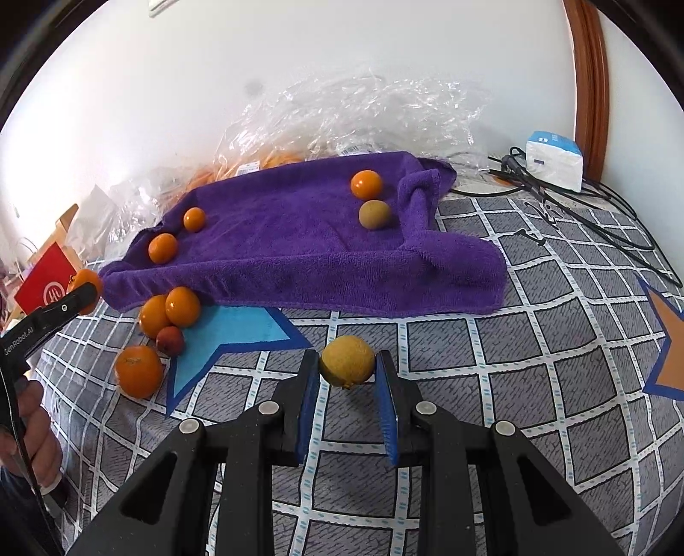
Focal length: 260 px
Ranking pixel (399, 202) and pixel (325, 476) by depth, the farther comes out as pixel (399, 202).
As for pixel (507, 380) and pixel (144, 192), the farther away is pixel (144, 192).
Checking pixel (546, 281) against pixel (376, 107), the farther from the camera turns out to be pixel (376, 107).
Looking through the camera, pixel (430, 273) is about 0.14 m away.
